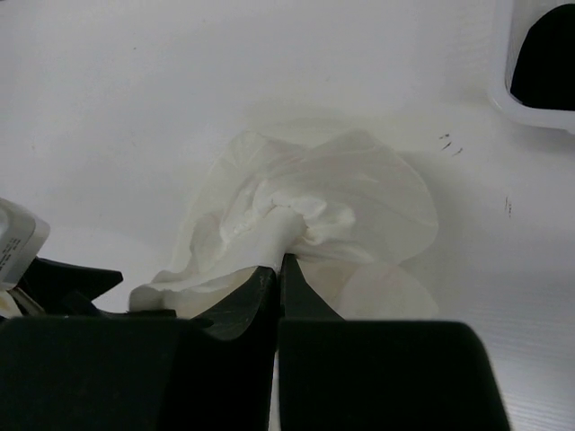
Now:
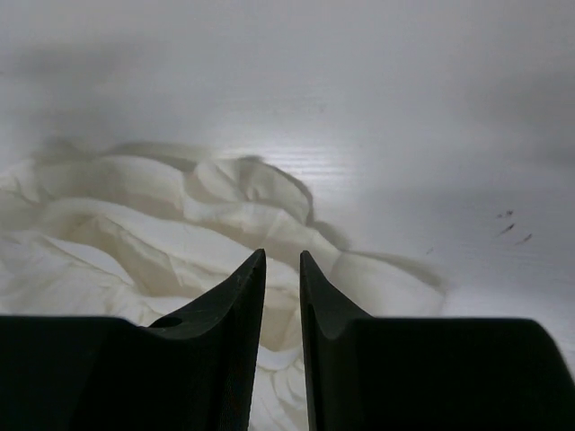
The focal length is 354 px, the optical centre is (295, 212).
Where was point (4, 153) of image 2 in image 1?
[106, 123]
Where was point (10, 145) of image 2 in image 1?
[112, 116]
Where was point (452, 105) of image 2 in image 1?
[406, 72]
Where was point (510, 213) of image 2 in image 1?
[447, 135]
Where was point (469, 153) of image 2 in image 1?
[418, 99]
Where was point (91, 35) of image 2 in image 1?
[183, 45]
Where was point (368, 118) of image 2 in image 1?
[356, 82]
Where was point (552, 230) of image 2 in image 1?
[474, 143]
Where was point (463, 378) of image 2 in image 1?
on the gripper
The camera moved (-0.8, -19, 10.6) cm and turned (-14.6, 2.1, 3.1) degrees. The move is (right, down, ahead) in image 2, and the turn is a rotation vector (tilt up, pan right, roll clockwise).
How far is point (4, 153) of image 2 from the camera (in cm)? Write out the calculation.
Match in image 1: (106, 123)
Lens distortion: small
With the camera's turn undone = (106, 123) rotated by (14.6, -2.1, -3.1) degrees = (60, 27)
Parallax in y = 27 - 153 = -126 px
Pixels from centre = 27 - 212 = -185 px
Depth = (focal length * move down - pixels from centre * move ahead) / parallax = (354 * (-19) - (-185) * 10.6) / (-126) = (-6726 - (-1961)) / (-126) = -4765 / (-126) = 37.8 cm
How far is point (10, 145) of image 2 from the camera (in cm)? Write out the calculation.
Match in image 1: (112, 116)
Lens distortion: small
With the camera's turn undone = (112, 116) rotated by (14.6, -2.1, -3.1) degrees = (66, 18)
Parallax in y = 18 - 145 = -127 px
Pixels from centre = 18 - 212 = -194 px
Depth = (focal length * move down - pixels from centre * move ahead) / parallax = (354 * (-19) - (-194) * 10.6) / (-127) = (-6726 - (-2056.4)) / (-127) = -4669.6 / (-127) = 36.8 cm
